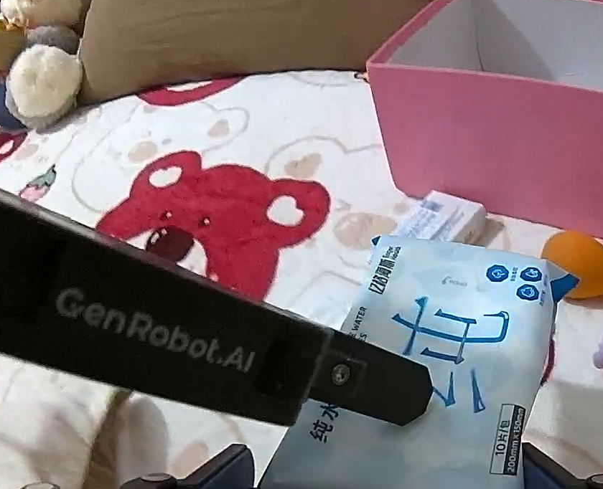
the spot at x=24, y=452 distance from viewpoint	0.25 meters
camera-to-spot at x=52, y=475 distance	0.24 meters
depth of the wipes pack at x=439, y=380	0.14 meters
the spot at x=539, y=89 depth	0.27 meters
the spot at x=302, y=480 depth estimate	0.12 meters
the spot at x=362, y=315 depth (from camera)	0.16 meters
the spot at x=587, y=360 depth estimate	0.25 meters
